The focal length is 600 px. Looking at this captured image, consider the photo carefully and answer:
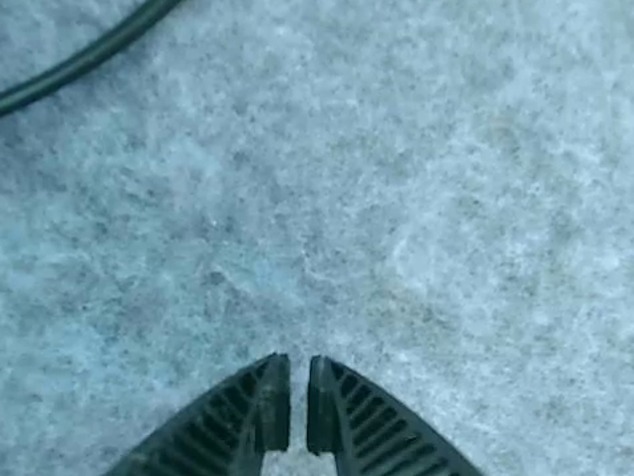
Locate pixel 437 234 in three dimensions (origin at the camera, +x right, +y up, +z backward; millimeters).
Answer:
(27, 1, -135)

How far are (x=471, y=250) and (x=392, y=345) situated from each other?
0.028 meters

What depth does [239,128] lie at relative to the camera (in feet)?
0.438

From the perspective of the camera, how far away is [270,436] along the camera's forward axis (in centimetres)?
10.8

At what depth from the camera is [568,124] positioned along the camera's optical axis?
139 millimetres

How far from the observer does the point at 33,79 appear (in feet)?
0.426

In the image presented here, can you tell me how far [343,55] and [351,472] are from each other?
89 millimetres

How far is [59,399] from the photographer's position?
12.7 cm

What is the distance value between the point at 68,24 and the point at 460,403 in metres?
0.119

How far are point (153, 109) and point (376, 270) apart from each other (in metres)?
0.060

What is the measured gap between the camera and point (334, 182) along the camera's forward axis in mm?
134

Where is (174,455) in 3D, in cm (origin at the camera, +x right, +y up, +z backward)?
(-2.2, -3.4, -9.3)

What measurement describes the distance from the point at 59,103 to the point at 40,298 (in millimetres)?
42

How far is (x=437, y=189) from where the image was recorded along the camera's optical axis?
136mm

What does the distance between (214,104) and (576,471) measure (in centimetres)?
11.7

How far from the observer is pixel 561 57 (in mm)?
140

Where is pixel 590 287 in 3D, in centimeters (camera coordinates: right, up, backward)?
(6.4, -1.2, -13.8)

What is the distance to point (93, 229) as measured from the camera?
130mm
